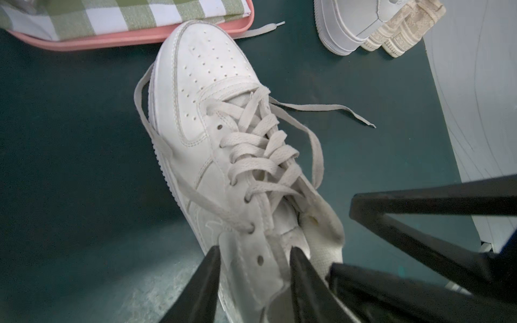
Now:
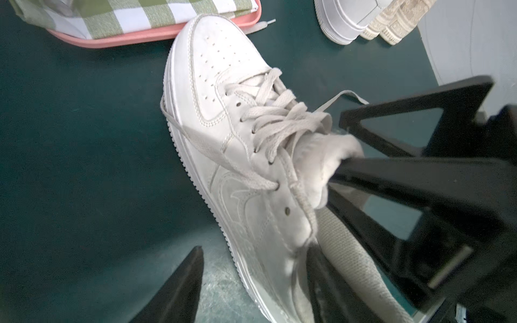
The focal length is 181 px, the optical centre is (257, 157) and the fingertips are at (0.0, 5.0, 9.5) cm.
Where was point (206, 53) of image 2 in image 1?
[191, 65]
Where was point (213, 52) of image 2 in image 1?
[199, 65]
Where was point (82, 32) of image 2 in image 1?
[48, 33]
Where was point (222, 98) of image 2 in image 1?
[203, 118]
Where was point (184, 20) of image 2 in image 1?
[166, 23]
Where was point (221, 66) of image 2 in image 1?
[206, 81]
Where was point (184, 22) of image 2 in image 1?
[167, 27]
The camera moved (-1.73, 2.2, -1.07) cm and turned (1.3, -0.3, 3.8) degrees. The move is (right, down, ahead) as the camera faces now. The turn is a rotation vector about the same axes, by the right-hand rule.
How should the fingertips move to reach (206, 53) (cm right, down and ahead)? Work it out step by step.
In image 1: (191, 65)
Lens distortion: small
With the camera's turn undone = (191, 65) rotated by (-1.3, 0.3, -3.8) degrees = (187, 75)
Parallax in y = 75 - 53 = 22 px
Pixels from centre = 75 - 157 = -82 px
Depth = (focal length * move down - pixels from centre * move ahead) / parallax = (181 * 2.2 - (-82) * (-1.07)) / 22 = (398.2 - 87.74) / 22 = 310.46 / 22 = 14.1 cm
Right of the camera ~ -3.9 cm
Down from the camera ~ -7.7 cm
From the fingertips = (right, down, depth) - fingertips = (-3.9, -7.7, 14.1) - (0.0, 5.0, 9.5) = (-3.9, -12.7, 4.6) cm
Would closing now pinch that exact spot? no
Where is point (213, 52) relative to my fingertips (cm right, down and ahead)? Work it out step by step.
In image 1: (199, 65)
Lens distortion: small
With the camera's turn undone = (199, 65) rotated by (-1.3, 0.3, -3.8) degrees = (195, 74)
Parallax in y = 74 - 52 = 22 px
Pixels from centre = 74 - 157 = -83 px
Depth = (focal length * move down - pixels from centre * move ahead) / parallax = (181 * 2.2 - (-83) * (-1.07)) / 22 = (398.2 - 88.81) / 22 = 309.39 / 22 = 14.1 cm
Right of the camera ~ -3.4 cm
Down from the camera ~ -7.7 cm
From the fingertips = (right, down, depth) - fingertips = (-3.4, -7.7, 14.1) - (0.0, 5.0, 9.5) = (-3.4, -12.7, 4.6) cm
Would closing now pinch that exact spot? no
